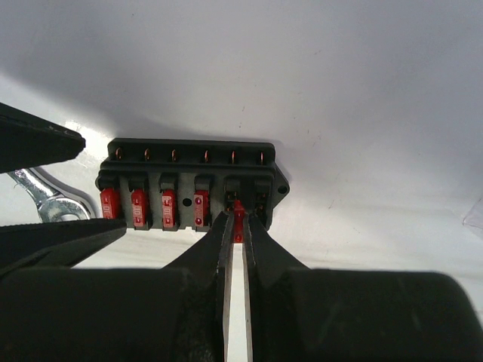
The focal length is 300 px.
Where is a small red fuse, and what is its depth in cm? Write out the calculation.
Pixel: (139, 201)
Endpoints: (139, 189), (139, 227)
Size in the image = 227 − 189 = 38 px
True size ≈ 2.0 cm
Distance from the camera = focal length × true size ÷ size in the image = 300 × 2.0 ÷ 38 = 15.8 cm
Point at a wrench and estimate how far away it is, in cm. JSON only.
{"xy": [56, 203], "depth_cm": 18.2}
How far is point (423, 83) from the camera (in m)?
0.158
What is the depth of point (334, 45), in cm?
15.0
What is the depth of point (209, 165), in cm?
15.1
